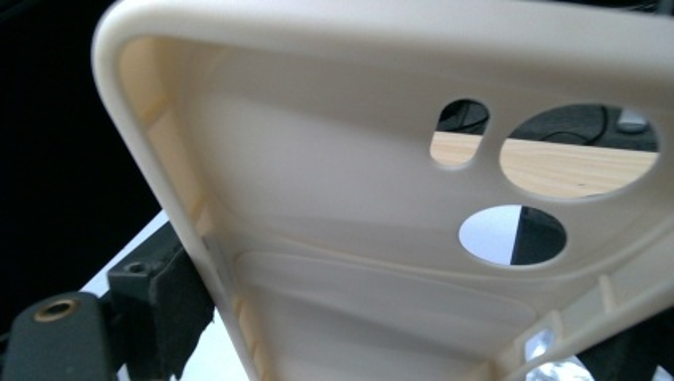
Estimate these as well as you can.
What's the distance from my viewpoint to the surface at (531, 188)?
~13.1 in
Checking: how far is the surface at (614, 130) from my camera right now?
~39.9 in
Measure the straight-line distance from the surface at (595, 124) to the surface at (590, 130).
~1.2 in
